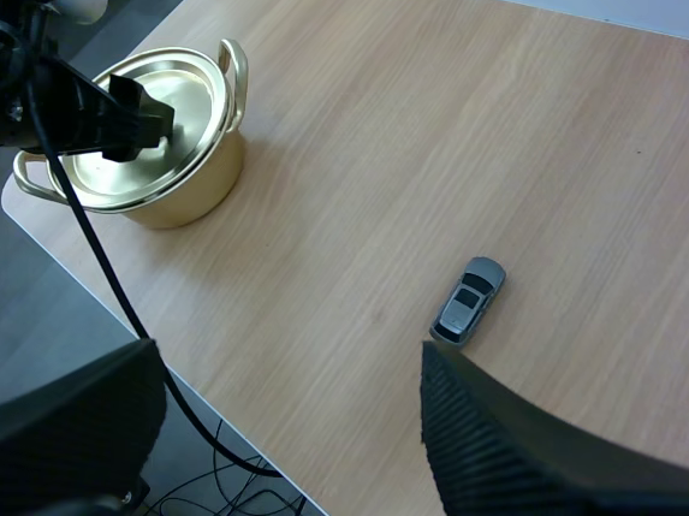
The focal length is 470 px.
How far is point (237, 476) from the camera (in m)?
1.024
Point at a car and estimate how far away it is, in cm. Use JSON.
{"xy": [476, 290], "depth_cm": 30.6}
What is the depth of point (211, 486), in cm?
102.9
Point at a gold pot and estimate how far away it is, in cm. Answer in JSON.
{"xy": [177, 179], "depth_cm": 35.6}
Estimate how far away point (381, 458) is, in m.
0.294
